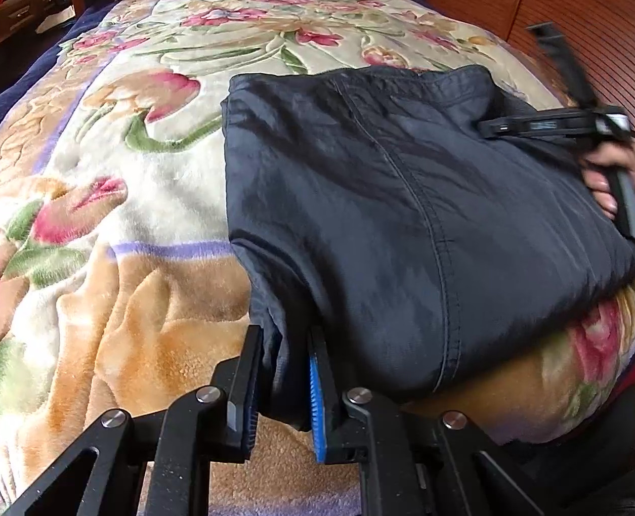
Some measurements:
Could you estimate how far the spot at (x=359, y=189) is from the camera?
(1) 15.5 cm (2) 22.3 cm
1
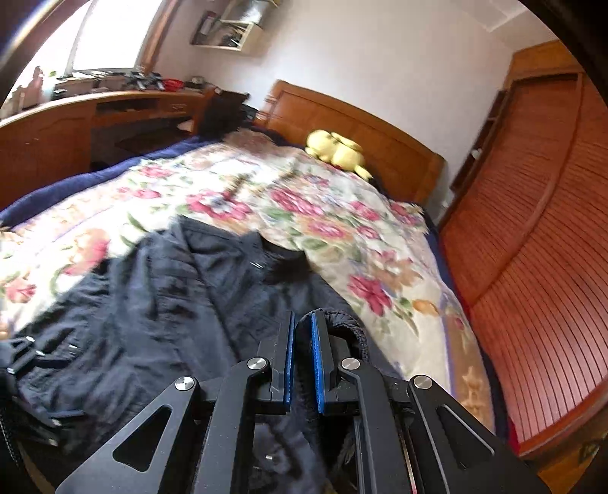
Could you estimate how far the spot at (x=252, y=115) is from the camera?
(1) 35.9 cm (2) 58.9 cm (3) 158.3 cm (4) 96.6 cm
3
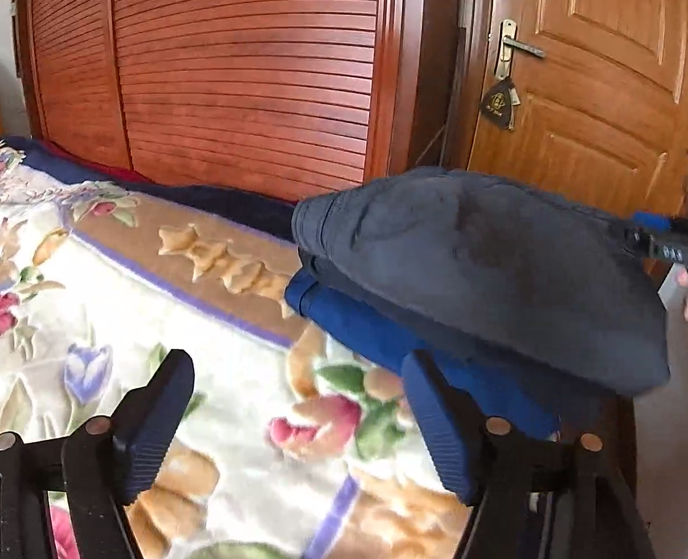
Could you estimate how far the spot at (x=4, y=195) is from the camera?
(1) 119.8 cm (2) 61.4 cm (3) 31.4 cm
2
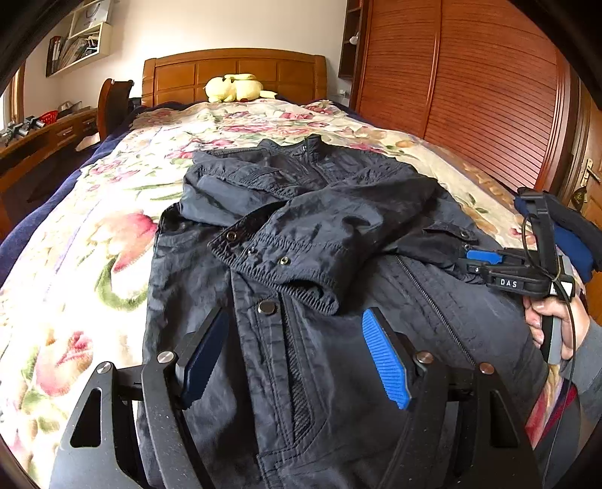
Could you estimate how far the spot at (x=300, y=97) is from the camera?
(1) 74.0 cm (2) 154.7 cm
2
